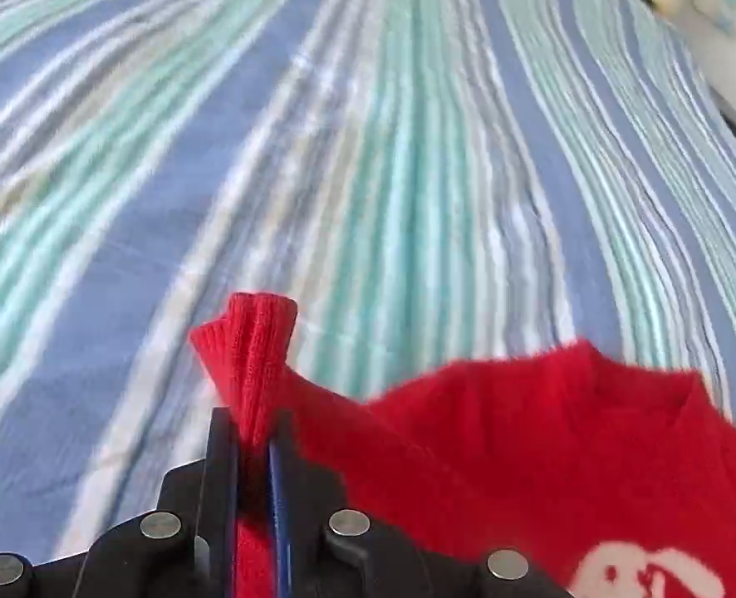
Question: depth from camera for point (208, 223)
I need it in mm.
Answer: Estimated at 295 millimeters.

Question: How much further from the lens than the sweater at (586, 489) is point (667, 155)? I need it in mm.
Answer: My estimate is 440 millimeters.

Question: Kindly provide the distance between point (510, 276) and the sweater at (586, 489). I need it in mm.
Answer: They're about 156 millimeters apart.

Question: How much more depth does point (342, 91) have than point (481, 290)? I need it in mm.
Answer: Approximately 107 millimeters.

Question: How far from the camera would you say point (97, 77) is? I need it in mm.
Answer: Depth: 350 millimeters.

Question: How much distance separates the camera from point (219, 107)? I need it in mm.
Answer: I'd estimate 373 millimeters.

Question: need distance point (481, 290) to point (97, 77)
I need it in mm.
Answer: Straight line: 342 millimeters.

